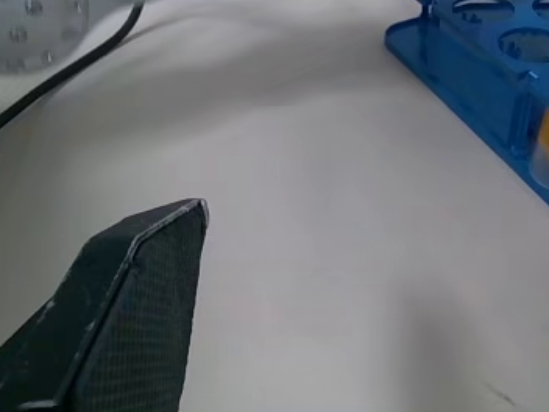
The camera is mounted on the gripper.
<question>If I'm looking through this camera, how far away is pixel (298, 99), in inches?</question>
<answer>12.0 inches</answer>
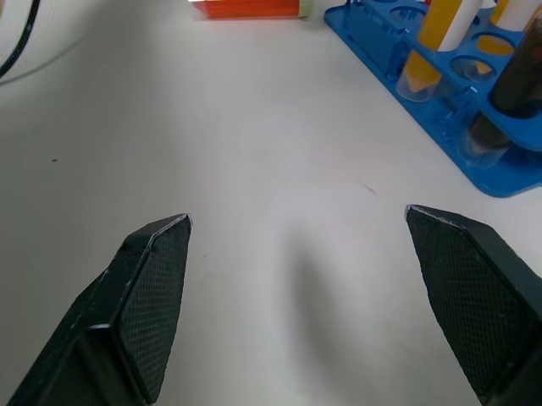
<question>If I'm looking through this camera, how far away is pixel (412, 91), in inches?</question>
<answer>9.8 inches</answer>
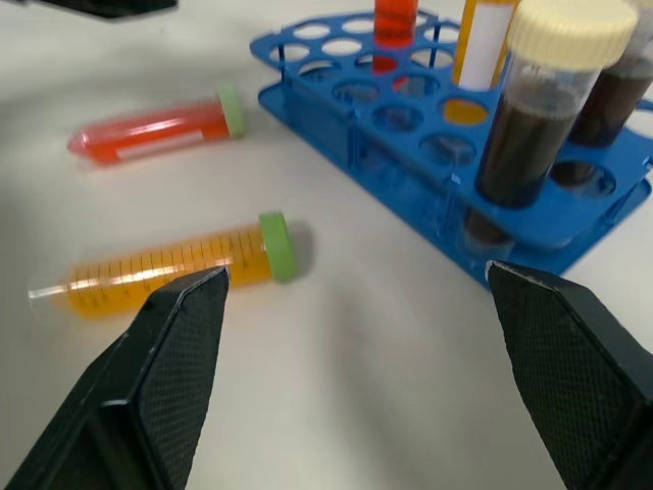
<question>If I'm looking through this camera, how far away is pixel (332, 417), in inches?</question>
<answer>6.3 inches</answer>
